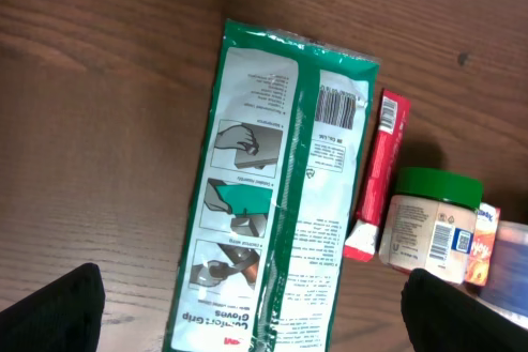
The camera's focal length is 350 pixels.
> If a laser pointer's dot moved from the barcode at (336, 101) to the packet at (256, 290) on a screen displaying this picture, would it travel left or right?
Left
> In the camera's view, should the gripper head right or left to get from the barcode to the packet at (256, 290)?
Left
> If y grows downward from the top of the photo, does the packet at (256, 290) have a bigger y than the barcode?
Yes
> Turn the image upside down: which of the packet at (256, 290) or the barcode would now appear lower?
The barcode
